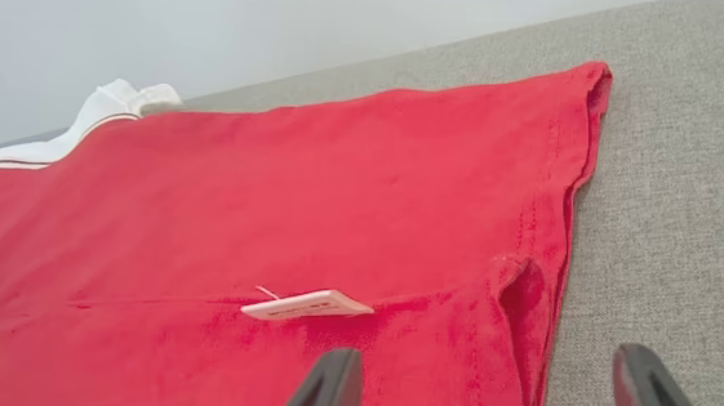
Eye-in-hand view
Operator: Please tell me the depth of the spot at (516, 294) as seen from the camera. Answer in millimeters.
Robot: Around 190 millimeters.
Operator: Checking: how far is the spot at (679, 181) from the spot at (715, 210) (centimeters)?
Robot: Around 2.1 centimeters.
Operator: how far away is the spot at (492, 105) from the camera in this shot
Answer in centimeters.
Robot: Around 29.1 centimeters.
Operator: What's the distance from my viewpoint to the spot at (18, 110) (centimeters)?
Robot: Around 77.9 centimeters.
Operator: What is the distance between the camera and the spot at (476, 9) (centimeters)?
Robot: Around 55.5 centimeters.
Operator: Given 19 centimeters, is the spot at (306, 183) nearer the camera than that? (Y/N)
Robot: N.
